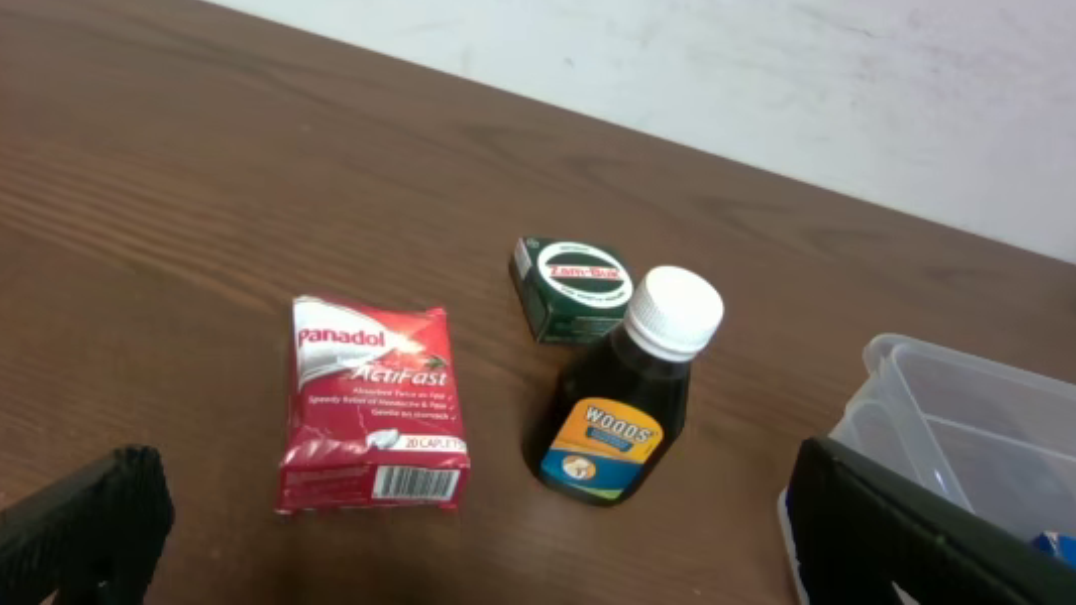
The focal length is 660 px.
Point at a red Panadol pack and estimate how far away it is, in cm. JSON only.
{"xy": [372, 408], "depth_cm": 25.0}
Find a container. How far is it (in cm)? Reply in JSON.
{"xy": [1004, 414], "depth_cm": 26.0}
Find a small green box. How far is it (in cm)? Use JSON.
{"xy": [570, 287], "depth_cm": 35.6}
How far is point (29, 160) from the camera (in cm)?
37.3
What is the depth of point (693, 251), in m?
0.472
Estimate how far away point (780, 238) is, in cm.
52.0
